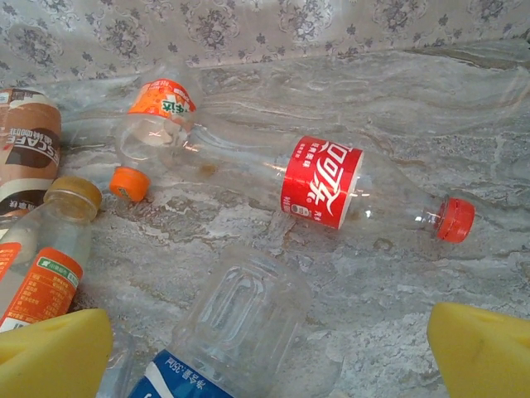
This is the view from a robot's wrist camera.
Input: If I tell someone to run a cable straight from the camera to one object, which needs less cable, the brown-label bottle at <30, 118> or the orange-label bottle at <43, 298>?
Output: The orange-label bottle
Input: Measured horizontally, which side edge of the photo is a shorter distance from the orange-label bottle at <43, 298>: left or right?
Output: Left
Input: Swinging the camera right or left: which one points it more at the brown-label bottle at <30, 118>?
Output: Left
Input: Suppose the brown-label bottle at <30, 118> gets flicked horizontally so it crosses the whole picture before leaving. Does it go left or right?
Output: Right
